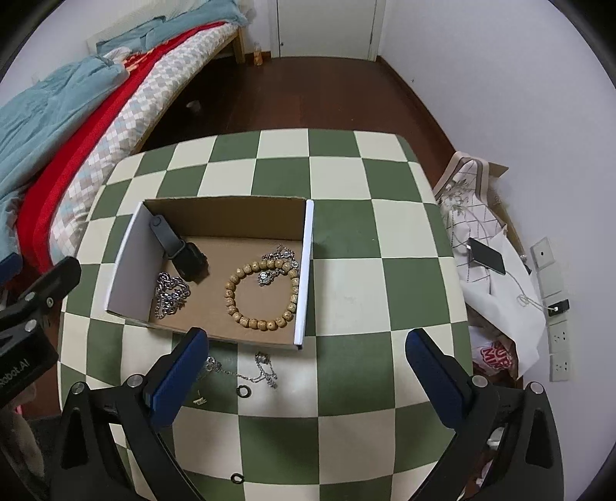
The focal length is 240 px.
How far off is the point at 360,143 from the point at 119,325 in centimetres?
42.1

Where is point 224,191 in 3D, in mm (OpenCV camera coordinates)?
(-108, -93, 289)

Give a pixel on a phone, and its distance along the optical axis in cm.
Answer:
(487, 256), 52.1 cm

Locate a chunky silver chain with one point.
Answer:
(171, 295)

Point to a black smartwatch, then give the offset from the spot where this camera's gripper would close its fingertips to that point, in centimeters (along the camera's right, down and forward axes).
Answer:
(180,251), offset (-12.2, -4.7, 7.6)

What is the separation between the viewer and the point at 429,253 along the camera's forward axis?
25.7 centimetres

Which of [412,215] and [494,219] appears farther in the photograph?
[494,219]

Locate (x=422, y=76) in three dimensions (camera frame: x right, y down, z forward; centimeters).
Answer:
(70.1, -112.1, 97.5)

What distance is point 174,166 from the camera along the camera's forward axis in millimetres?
313

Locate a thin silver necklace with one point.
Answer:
(283, 253)

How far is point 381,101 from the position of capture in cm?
117.0

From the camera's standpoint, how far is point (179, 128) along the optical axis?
104.8 centimetres

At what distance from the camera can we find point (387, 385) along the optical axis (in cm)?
20.0

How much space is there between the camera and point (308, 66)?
138.7 centimetres

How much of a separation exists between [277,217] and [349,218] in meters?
0.09

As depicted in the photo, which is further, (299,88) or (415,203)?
(299,88)

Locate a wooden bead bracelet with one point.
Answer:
(261, 296)

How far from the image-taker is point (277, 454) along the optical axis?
171 millimetres

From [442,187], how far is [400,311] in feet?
1.79

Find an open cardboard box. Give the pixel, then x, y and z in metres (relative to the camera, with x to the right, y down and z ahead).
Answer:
[305,269], at (0.000, 0.006, 0.171)

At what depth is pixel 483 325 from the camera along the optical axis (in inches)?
19.15

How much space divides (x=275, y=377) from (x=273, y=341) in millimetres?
36

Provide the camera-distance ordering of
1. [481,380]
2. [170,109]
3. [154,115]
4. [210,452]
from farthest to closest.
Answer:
[170,109], [154,115], [210,452], [481,380]
